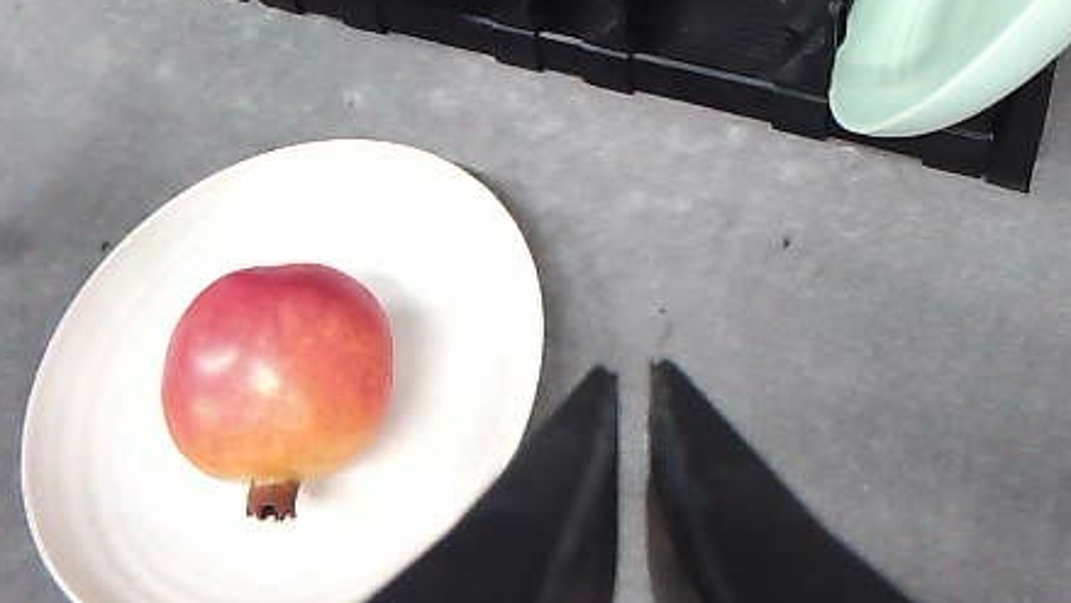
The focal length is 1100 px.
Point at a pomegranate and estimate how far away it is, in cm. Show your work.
Location: (279, 369)
Opposite edges: (199, 296), (358, 455)
Span in the image = √((358 - 199)² + (455 - 296)²) = 225 px
Physical span ≈ 7.7 cm
Distance from the camera = focal length · physical span / span in the image = 1100 · 7.7 / 225 = 37.6 cm
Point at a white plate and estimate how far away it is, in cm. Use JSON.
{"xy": [440, 250], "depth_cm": 45.2}
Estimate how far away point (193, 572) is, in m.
0.39
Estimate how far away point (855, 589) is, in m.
0.08
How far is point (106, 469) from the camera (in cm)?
41.5
